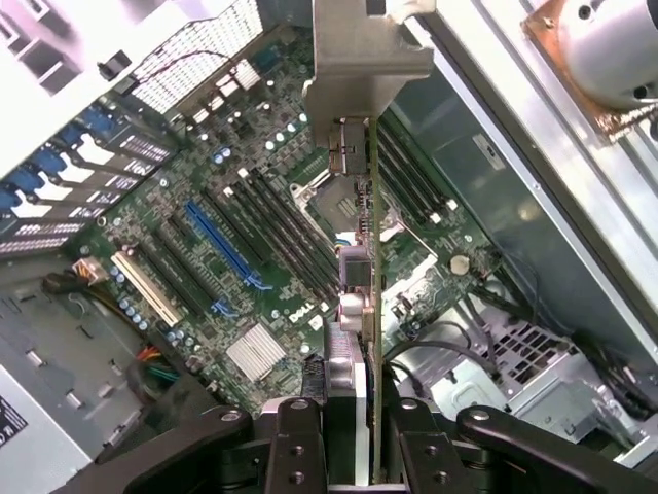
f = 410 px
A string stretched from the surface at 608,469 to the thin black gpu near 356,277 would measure 8 cm.
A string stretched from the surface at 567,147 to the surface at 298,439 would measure 44 cm.
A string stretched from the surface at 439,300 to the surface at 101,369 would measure 31 cm.
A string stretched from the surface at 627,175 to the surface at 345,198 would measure 30 cm.
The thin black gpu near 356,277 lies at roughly 13 cm from the camera.
